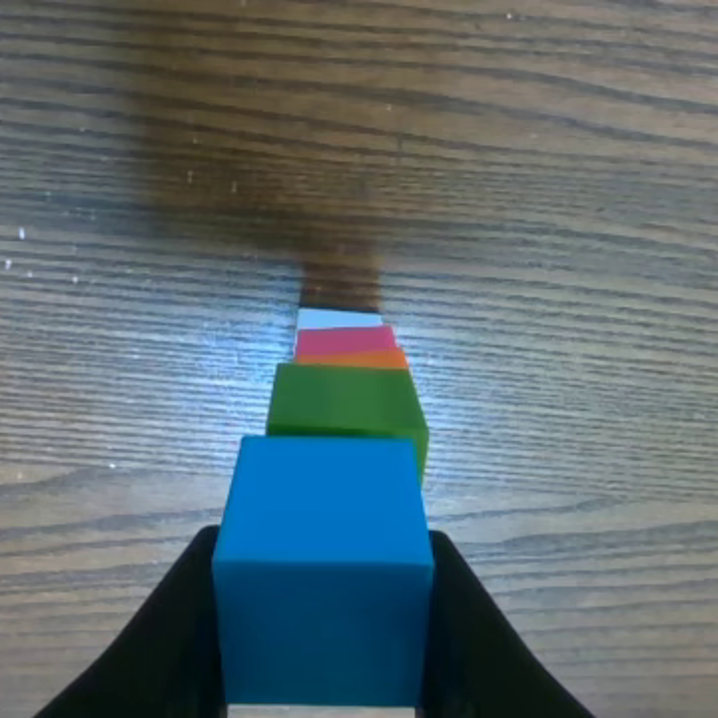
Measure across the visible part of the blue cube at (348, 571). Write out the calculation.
True size ≈ 2.6 cm
Opposite edges: (214, 571), (431, 571)
Apparent size = 431 - 214 = 217 px
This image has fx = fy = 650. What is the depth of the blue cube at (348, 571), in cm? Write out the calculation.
Depth = focal length * true size / apparent size = 650 * 2.6 / 217 = 7.8 cm
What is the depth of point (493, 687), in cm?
6.3
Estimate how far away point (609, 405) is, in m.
0.213
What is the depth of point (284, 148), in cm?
18.5
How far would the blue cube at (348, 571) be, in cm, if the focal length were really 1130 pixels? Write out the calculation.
Depth = focal length * true size / apparent size = 1130 * 2.6 / 217 = 13.5 cm
